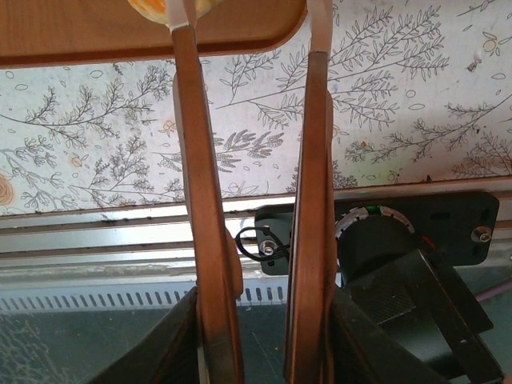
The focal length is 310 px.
Specify the displacement of the fingertips to the tray at [49, 32], resolved along the gripper's left-right, up-down and forward-back axes.
A) 15.3 cm right, then 7.6 cm down, then 18.0 cm forward
B) 15.3 cm left, then 7.6 cm up, then 18.0 cm forward
C) 15.3 cm left, then 7.6 cm down, then 18.0 cm forward
D) 15.3 cm right, then 7.6 cm up, then 18.0 cm forward
B)
